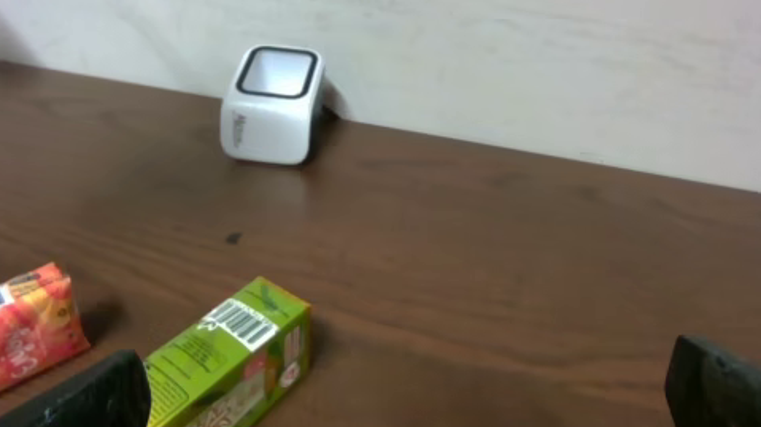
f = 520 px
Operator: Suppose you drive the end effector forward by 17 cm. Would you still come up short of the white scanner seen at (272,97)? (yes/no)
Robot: Yes.
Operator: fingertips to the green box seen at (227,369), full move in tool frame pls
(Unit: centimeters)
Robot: The TCP reaches the green box seen at (227,369) after a tool-frame translation of 7.3 cm left, 8.7 cm down and 9.9 cm forward.
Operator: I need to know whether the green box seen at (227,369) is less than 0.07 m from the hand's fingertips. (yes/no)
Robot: No.
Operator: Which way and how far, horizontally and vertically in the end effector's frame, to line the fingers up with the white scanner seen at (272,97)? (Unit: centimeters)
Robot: In the gripper's own frame, pointing the fingers straight at the white scanner seen at (272,97) calls for a shift of 12.0 cm left and 4.1 cm down.
